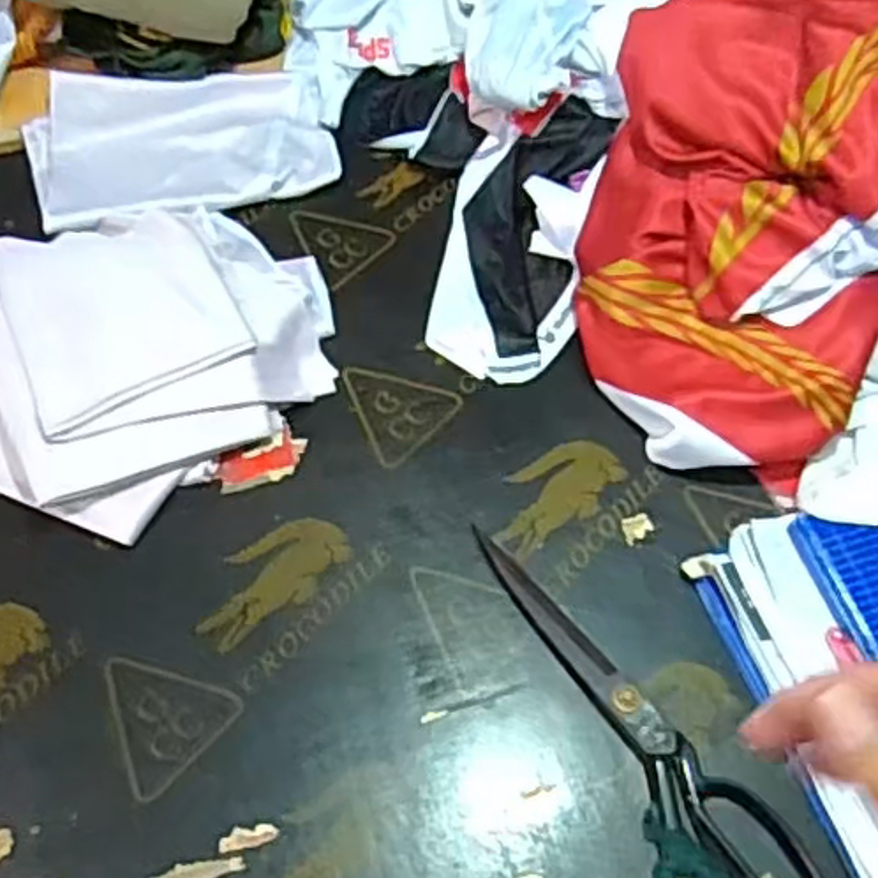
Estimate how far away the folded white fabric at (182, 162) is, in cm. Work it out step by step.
Edges: (31, 176), (334, 136)
Physical size ≈ 26.0 cm
Size in the image = √((334 − 31)² + (176 − 136)²) = 306 px
Focal length ≈ 1000 px
Depth = focal length × physical size ÷ size in the image = 1000 × 26.0 ÷ 306 = 85.0 cm
